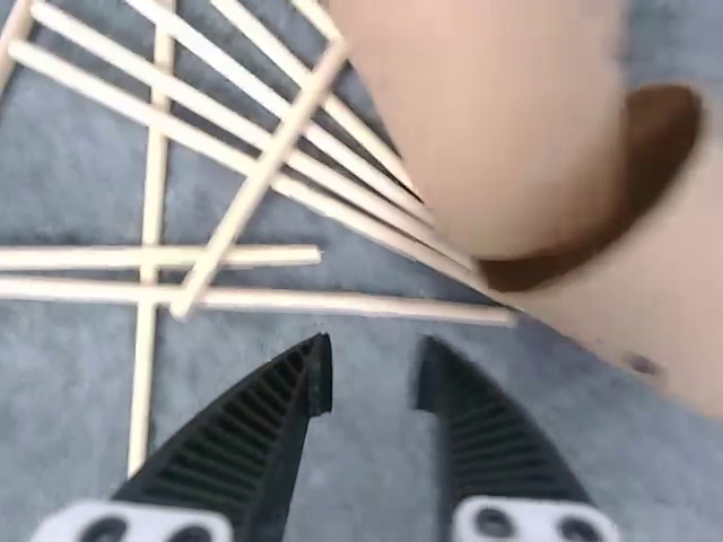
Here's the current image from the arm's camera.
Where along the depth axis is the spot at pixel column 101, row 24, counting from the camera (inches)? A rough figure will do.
6 inches, roughly.
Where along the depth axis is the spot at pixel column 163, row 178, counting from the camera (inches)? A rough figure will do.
6 inches, roughly.
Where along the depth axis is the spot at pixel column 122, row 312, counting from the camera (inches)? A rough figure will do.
7 inches, roughly.
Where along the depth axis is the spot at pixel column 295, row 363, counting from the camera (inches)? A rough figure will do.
5 inches, roughly.
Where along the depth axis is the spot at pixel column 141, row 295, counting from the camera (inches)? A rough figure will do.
7 inches, roughly.
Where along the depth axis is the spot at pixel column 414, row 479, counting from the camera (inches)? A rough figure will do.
8 inches, roughly.
